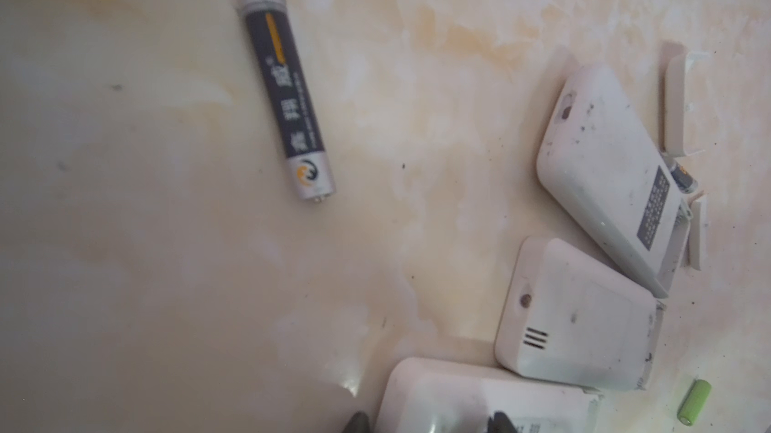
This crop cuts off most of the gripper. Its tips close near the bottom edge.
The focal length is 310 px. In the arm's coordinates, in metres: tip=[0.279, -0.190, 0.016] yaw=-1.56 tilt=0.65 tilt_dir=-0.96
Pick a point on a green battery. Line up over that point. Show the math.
Green battery: at (696, 398)
Where the gripper would land: (424, 432)
Error right in the image ≈ 0.273 m
Error up in the image ≈ -0.080 m (measured parallel to the ground, though from here the point appears above the landing spot)
Image right, in the arm's axes = (cos(yaw), sin(yaw)) = (cos(-1.56), sin(-1.56)) = (0.011, -1.000)
Image up, in the arm's axes = (-sin(yaw), cos(yaw)) = (1.000, 0.011)
Move = error right × image right + error up × image up = 0.273 × (0.011, -1.000) + (-0.080) × (1.000, 0.011) = (-0.077, -0.274) m
New position = tip + move = (0.279, -0.190) + (-0.077, -0.274) = (0.202, -0.464) m
Distance to move = √((-0.077)² + (-0.274)²) = 0.285 m
Already lined up (within 0.02 m)? 0.285 ≥ 0.02, so no
